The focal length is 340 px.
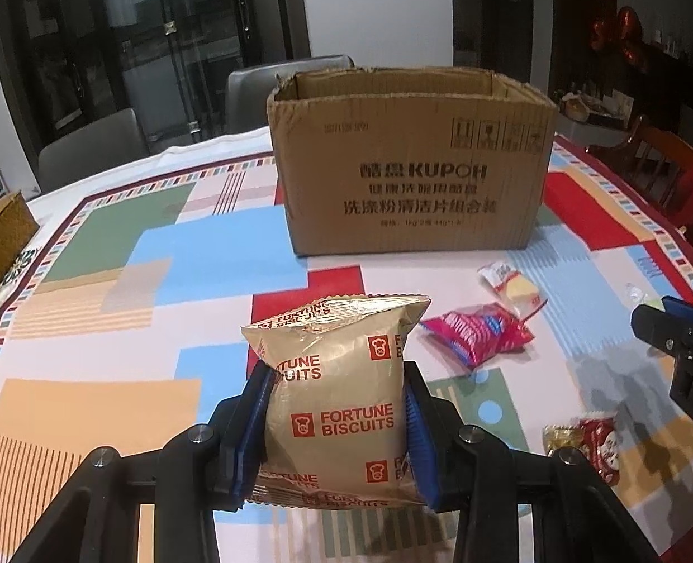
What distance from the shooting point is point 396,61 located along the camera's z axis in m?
1.183

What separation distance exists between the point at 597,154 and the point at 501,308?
0.708 m

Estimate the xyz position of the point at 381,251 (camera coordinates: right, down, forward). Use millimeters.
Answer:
(33, -28, 319)

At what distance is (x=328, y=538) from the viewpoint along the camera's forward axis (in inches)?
6.02

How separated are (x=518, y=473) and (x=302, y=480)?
58mm

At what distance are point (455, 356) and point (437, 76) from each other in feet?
0.959

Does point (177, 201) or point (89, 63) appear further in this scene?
point (89, 63)

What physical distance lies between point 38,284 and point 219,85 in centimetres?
128.4

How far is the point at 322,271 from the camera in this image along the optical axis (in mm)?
309

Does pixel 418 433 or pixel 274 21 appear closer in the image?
pixel 418 433

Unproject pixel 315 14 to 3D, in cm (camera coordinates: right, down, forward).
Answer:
(-10.8, -102.1, 101.8)

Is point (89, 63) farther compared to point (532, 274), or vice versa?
point (89, 63)

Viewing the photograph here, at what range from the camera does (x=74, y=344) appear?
0.863 ft

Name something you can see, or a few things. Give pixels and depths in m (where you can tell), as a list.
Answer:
- pink snack packet (476,329): 0.213 m
- clear-wrapped cake slice (513,287)
- open cardboard box (411,171): 0.257 m
- red-and-white packet (599,444): 0.154 m

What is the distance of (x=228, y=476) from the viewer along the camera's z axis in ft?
0.204

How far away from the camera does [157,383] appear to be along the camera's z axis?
0.232m

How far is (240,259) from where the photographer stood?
33.4 cm

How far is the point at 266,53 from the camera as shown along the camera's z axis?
1194mm
